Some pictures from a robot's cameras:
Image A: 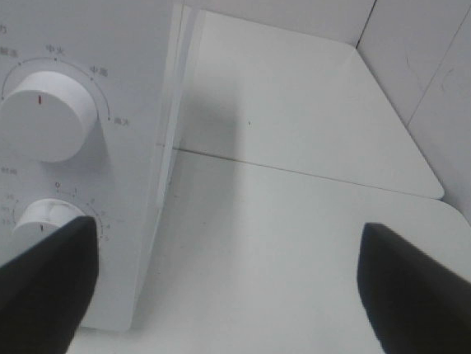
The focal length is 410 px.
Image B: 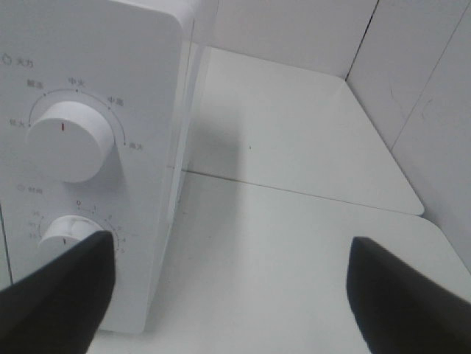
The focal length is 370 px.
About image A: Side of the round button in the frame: left.
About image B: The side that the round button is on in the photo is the left.
